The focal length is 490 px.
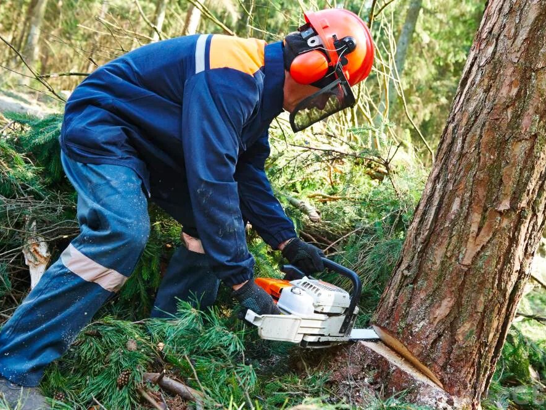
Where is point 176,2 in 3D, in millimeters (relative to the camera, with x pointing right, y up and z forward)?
(-2317, 4865, 11874)

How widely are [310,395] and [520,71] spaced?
1.68 m

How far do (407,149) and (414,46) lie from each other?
621 centimetres

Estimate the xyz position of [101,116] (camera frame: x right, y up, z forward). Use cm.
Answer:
(-78, 40, 224)

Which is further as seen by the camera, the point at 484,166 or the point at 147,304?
the point at 147,304

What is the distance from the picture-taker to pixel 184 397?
2.20 m

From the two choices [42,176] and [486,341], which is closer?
[486,341]

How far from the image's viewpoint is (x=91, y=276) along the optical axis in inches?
80.3

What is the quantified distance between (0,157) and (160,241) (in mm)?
1143

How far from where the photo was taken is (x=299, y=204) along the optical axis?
3.68m

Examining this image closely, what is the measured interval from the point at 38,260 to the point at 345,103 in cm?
196

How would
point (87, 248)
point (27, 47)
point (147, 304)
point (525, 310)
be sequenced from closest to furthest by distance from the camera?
point (87, 248) → point (147, 304) → point (525, 310) → point (27, 47)

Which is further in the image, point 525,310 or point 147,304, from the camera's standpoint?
point 525,310

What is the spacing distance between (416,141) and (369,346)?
921 centimetres

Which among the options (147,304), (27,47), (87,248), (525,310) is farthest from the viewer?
(27,47)

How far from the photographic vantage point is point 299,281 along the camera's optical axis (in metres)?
2.40

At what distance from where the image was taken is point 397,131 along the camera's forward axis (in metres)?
10.6

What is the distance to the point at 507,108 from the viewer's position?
2.11m

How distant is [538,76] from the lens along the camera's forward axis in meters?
2.07

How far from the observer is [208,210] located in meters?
2.11

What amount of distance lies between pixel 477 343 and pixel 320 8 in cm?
753

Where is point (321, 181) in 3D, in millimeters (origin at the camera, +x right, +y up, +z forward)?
(420, 199, 4250)

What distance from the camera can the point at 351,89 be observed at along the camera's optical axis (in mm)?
2410
